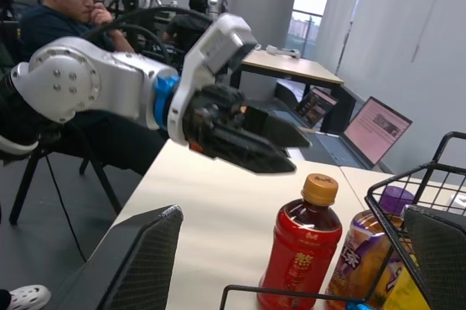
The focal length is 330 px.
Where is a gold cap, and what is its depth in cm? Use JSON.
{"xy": [319, 192], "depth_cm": 28.8}
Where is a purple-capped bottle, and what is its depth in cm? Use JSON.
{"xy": [365, 248], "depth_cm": 32.0}
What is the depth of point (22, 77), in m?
0.278
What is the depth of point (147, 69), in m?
0.304
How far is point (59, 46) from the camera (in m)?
0.276
